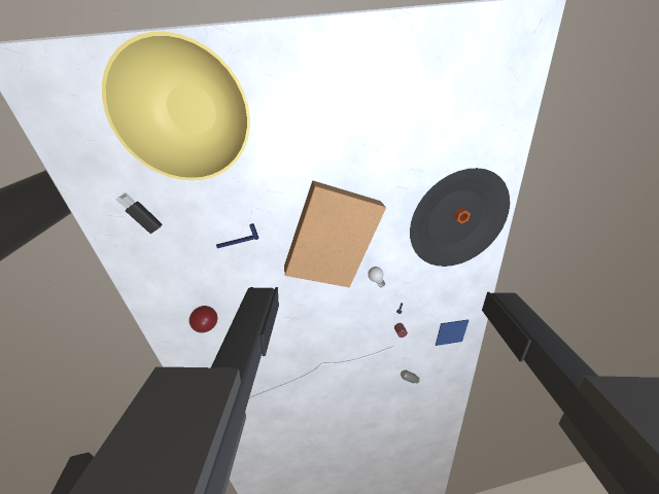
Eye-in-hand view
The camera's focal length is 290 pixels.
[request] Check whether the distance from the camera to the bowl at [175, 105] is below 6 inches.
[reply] no
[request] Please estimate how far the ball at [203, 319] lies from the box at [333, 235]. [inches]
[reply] In the real scene, the ball at [203, 319] and the box at [333, 235] are separated by 8.8 inches, point to point.
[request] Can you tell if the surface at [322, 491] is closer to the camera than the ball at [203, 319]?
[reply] no
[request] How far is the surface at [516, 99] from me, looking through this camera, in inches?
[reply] The surface at [516, 99] sits 15.2 inches from the camera.
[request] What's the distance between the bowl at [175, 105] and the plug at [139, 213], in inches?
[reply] The estimated distance from the plug at [139, 213] to the bowl at [175, 105] is 5.3 inches.
